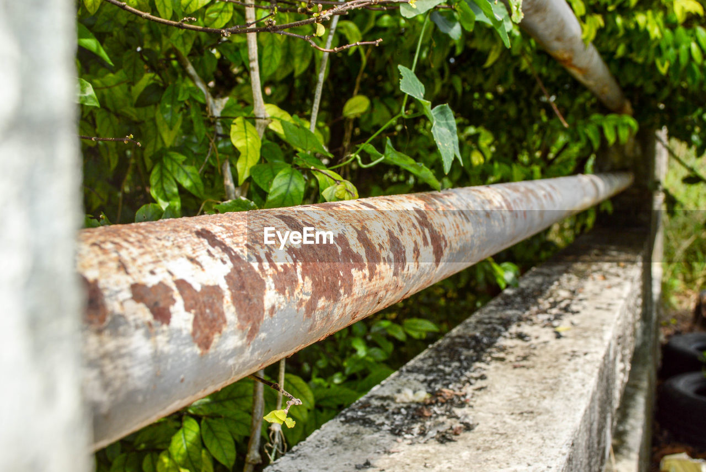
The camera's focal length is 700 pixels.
| the spot at pixel [135, 331] camera range | 38.5 cm |
| depth excess of the green leaf at pixel [445, 135] over the rusty metal pipe at pixel [272, 291] | 34.1 cm |
| camera range to the spot at pixel [14, 309] | 29.5 cm |
| the spot at pixel [146, 291] camera depth | 39.8 cm |
| the spot at pixel [211, 281] distance to camera | 42.9 cm |
